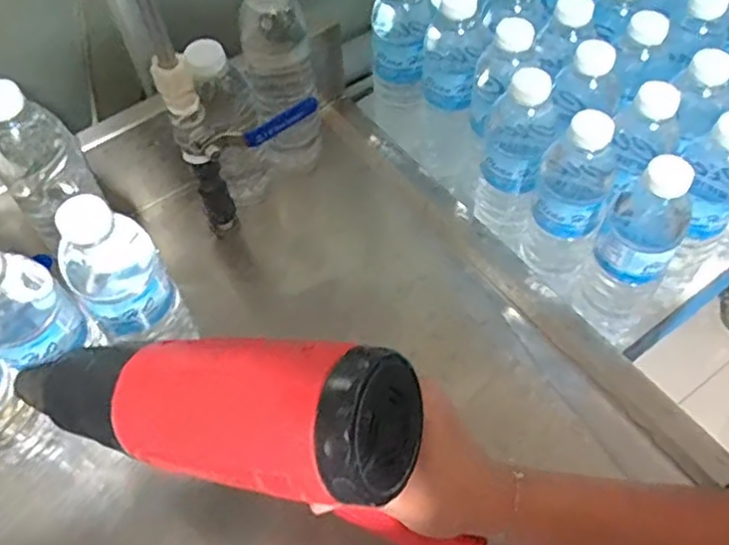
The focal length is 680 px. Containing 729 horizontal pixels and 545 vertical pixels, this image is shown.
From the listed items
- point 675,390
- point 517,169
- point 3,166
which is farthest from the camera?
point 675,390

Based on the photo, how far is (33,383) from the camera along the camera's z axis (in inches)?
17.06

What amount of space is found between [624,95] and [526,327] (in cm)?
21.6

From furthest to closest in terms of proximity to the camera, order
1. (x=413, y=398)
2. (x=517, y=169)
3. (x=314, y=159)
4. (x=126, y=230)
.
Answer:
(x=314, y=159)
(x=517, y=169)
(x=126, y=230)
(x=413, y=398)

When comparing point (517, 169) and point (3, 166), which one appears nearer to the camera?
point (3, 166)

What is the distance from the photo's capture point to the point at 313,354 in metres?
0.321

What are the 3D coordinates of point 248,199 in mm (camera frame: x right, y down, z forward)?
(-116, -73, 683)

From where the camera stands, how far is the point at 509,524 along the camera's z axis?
0.382 meters

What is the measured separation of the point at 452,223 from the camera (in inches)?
26.05

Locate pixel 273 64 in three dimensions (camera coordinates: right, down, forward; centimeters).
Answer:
(-8.0, -18.3, 59.4)

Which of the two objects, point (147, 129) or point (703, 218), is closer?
point (703, 218)

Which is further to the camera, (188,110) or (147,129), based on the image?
(147,129)

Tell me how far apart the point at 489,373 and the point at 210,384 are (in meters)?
0.276

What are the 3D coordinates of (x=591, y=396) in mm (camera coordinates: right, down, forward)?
(185, 101, 551)

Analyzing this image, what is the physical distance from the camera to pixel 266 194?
699mm

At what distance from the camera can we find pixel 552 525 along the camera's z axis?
38.4 centimetres

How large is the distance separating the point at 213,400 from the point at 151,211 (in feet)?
1.214

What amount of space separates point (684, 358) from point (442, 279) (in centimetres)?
128.8

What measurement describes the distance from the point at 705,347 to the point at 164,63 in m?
1.549

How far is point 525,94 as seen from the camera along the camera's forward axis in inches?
20.34

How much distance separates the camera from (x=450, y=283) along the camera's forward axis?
63.5 centimetres

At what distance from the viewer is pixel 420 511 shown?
35.8cm

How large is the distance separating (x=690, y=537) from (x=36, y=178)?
504 mm
